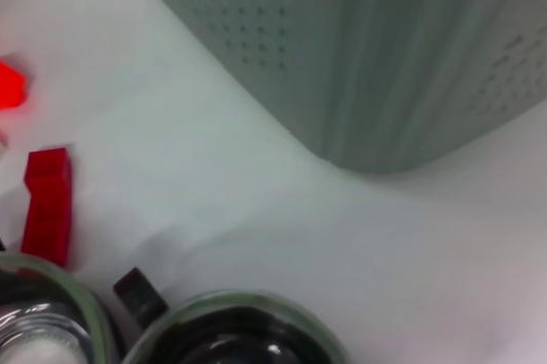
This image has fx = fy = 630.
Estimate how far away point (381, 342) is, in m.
0.23
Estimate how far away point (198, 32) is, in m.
0.28
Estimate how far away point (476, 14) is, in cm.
14.4
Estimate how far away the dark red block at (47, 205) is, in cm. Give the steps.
True size: about 1.7 cm
Opposite edges: (29, 205), (71, 207)
Apparent size = sqrt((71 - 29)^2 + (207 - 205)^2) = 42 px
Depth = focal length * true size / apparent size = 630 * 1.7 / 42 = 25.5 cm
